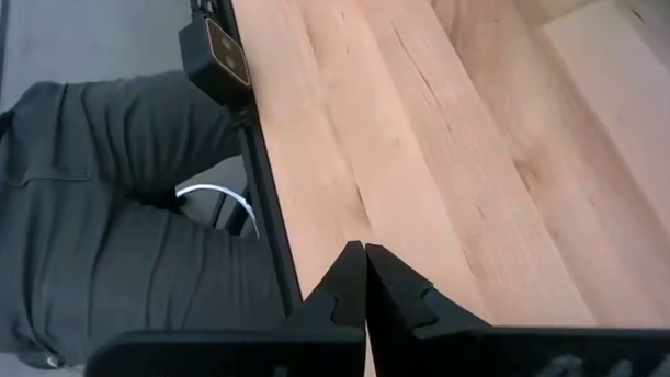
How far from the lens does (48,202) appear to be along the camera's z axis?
0.450 m

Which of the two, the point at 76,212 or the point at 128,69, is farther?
the point at 128,69

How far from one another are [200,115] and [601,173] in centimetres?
50.0

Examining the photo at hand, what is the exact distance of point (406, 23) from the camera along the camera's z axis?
25.8 cm

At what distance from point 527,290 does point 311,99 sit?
7.49 inches

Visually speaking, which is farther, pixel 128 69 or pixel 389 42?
pixel 128 69

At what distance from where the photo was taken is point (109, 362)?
35 millimetres

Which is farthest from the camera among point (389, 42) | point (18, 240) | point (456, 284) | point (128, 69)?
point (128, 69)

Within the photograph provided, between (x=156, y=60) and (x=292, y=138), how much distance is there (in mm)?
1576

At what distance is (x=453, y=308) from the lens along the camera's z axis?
6.6cm

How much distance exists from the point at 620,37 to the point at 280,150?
8.94 inches

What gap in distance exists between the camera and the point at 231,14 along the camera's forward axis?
31.6cm

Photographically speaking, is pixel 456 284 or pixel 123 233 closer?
pixel 456 284

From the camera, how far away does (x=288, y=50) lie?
28.5 centimetres

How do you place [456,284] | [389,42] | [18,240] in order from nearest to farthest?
[456,284] → [389,42] → [18,240]

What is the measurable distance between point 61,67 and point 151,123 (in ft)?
5.728

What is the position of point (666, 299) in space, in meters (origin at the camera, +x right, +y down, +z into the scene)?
(0.168, 0.056, 0.179)

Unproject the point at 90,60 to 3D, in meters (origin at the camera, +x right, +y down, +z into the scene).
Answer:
(-1.190, -0.621, 1.707)

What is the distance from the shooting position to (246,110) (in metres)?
0.280

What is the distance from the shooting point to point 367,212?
0.238 metres

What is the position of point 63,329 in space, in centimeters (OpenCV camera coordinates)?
(-34.0, 17.6, 43.4)

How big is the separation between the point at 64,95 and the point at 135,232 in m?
0.246

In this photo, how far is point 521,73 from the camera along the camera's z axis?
0.748 feet
